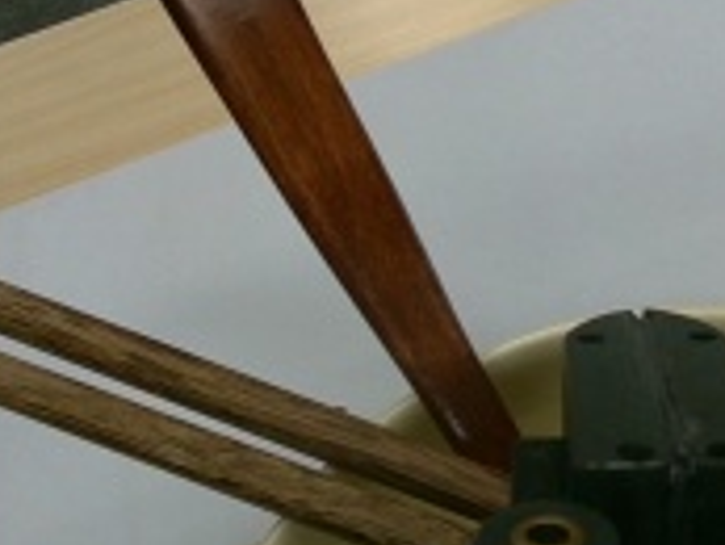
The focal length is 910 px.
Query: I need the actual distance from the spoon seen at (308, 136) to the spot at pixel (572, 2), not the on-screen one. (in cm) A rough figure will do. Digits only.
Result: 16
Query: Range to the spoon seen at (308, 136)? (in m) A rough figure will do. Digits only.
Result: 0.13
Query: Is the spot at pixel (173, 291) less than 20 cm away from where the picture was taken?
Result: no
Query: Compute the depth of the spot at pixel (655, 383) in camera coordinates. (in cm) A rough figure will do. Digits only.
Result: 9
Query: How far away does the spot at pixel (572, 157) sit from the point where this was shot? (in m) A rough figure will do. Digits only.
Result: 0.22
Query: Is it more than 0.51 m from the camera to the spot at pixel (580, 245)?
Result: no
